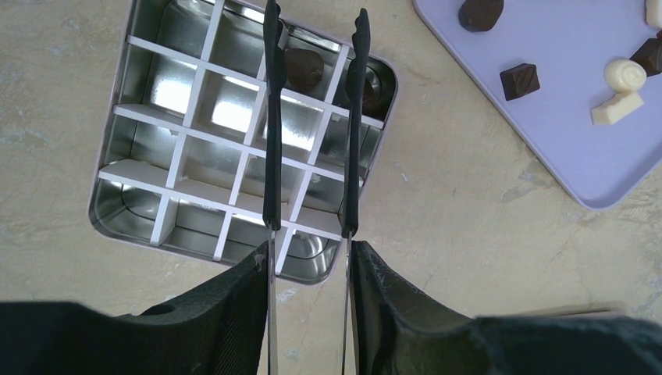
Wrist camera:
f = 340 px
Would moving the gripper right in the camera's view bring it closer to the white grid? No.
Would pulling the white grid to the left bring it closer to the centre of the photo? No.
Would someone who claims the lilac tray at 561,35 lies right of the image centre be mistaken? No.
